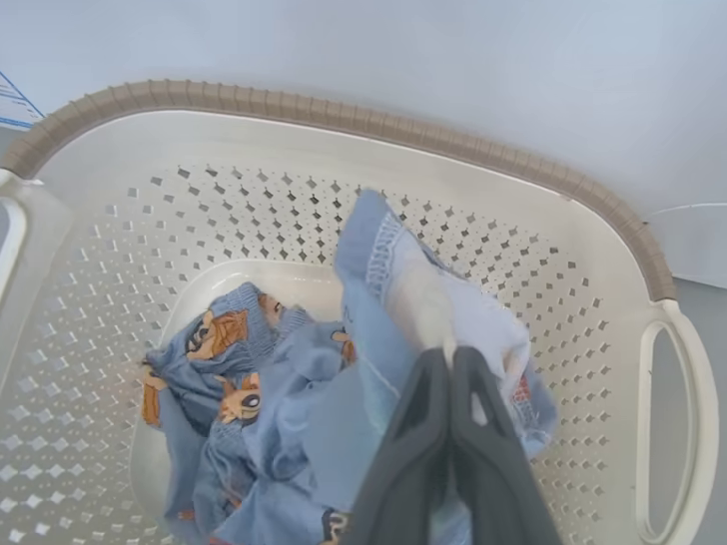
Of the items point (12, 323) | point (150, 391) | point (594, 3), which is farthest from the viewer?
point (150, 391)

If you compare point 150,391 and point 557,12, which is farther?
point 150,391

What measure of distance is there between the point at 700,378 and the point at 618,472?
0.205 ft

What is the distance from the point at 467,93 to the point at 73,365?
21.6 cm

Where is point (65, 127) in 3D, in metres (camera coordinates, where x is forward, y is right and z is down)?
(0.211, -0.113, -0.056)

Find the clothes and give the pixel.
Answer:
(276, 425)

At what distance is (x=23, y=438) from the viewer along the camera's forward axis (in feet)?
0.741

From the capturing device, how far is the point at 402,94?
0.214 meters

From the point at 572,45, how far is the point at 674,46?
34mm

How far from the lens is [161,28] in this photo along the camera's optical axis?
0.213 m

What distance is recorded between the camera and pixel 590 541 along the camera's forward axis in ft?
0.689

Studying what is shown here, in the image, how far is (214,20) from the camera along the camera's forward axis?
20.1 centimetres

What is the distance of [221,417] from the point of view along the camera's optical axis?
274 millimetres

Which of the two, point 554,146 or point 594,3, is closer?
point 594,3

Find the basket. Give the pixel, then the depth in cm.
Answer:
(347, 115), 22.0 cm

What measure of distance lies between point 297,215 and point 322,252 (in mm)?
36

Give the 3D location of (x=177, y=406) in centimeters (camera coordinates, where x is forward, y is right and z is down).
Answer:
(28.4, -9.7, 7.2)

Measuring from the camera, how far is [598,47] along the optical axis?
0.520ft

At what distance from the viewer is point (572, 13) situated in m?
0.150
